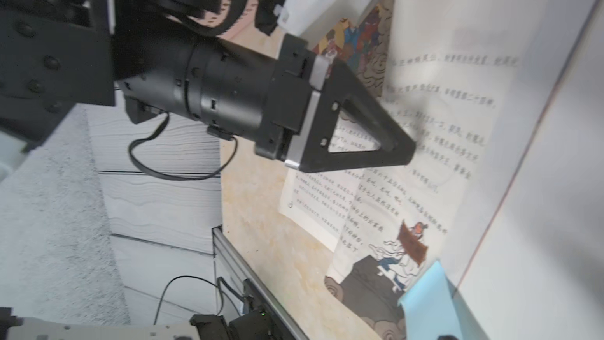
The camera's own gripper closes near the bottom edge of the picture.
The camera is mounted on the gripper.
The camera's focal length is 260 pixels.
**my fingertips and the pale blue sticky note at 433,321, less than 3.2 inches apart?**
No.

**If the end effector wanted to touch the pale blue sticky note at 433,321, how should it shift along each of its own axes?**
3.4 inches to the right, 3.2 inches down, 2.8 inches forward.

